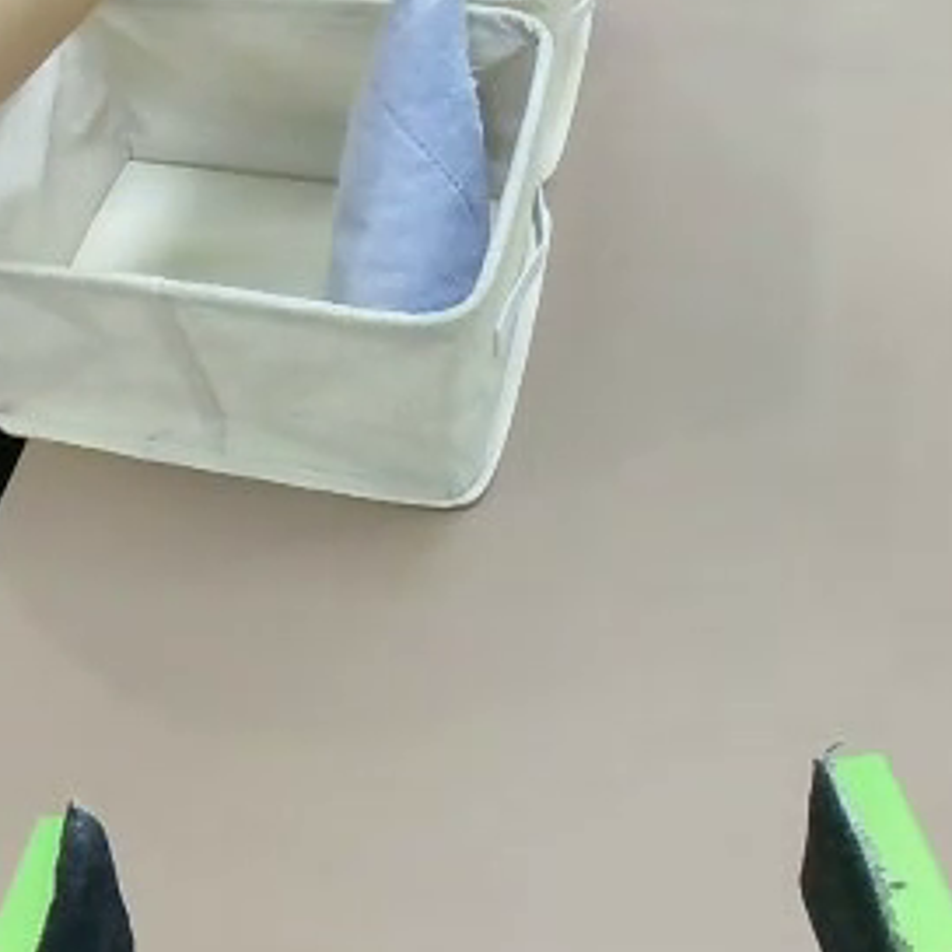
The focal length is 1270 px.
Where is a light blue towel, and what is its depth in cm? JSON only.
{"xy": [414, 162], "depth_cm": 58.5}
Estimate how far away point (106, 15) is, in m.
0.690
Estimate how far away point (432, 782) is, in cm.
54.9
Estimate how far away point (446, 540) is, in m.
0.617
